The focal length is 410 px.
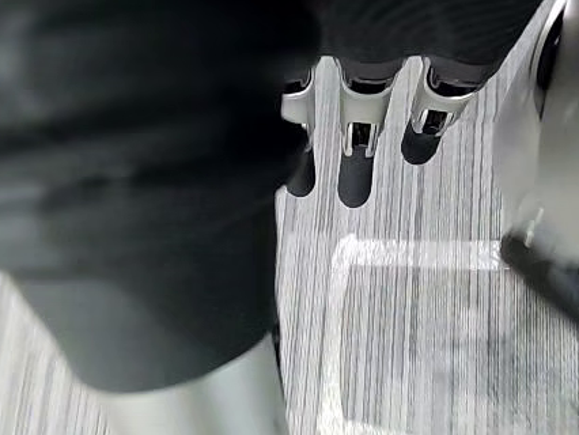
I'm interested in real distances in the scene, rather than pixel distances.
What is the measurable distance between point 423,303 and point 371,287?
7.7 cm

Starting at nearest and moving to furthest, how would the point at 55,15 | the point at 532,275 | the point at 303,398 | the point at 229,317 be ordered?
the point at 55,15
the point at 229,317
the point at 532,275
the point at 303,398

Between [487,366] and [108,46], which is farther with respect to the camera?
[487,366]

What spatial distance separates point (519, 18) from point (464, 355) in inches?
20.49

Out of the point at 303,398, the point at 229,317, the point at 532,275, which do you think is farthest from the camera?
the point at 303,398

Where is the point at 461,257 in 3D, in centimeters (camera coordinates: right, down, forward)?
(23.0, 5.4, 52.8)

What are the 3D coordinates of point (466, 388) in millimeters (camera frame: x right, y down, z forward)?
(227, 218, 506)

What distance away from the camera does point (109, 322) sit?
5.9 centimetres

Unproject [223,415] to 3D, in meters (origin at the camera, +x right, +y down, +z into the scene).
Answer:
(-0.010, 0.031, 0.067)

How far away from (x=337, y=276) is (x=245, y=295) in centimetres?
56.0

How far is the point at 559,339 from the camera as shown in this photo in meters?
0.464

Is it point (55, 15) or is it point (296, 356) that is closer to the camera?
point (55, 15)

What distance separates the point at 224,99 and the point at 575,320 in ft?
1.733

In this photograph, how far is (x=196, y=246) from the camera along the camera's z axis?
59 mm

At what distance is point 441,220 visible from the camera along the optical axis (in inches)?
21.55

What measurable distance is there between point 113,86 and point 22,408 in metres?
1.161

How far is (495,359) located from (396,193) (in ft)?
0.834

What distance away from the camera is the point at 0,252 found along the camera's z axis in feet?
0.173

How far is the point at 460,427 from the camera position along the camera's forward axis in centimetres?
50.4

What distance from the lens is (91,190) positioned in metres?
0.051

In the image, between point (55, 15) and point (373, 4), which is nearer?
point (55, 15)

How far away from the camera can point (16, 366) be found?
3.264 ft

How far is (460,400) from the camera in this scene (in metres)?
0.508
